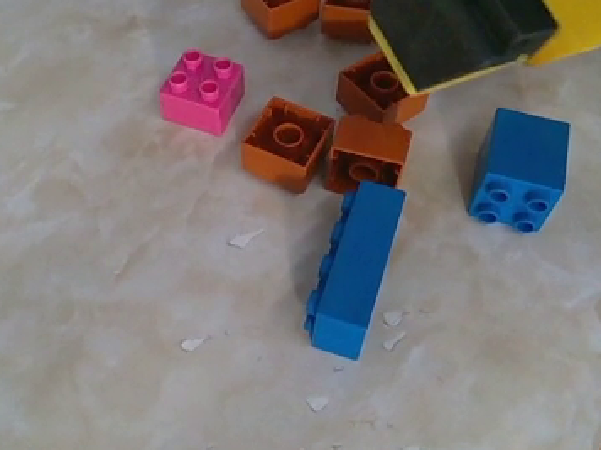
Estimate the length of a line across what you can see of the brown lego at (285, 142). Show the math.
Physical size: about 3.7 cm
Opposite edges: (268, 178), (303, 107)
Size in the image = sqrt((303 - 268)^2 + (178 - 107)^2) = 79 px
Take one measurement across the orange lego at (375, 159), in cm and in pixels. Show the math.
Physical size: about 3.1 cm
Opposite edges: (332, 150), (404, 166)
Size in the image = sqrt((404 - 332)^2 + (166 - 150)^2) = 74 px
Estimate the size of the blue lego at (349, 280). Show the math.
Physical size: about 6.8 cm
Opposite edges: (326, 349), (381, 186)
Size in the image = sqrt((381 - 326)^2 + (349 - 186)^2) = 172 px
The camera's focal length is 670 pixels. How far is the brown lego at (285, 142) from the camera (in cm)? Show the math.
Distance = focal length * physical size / size in the image = 670 * 3.7 / 79 = 31.4 cm
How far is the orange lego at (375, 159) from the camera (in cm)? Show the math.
Distance = focal length * physical size / size in the image = 670 * 3.1 / 74 = 28.1 cm
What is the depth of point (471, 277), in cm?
28.0
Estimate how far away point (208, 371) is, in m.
0.26
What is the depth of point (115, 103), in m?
0.34
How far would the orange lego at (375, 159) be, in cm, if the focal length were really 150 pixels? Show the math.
Distance = focal length * physical size / size in the image = 150 * 3.1 / 74 = 6.3 cm
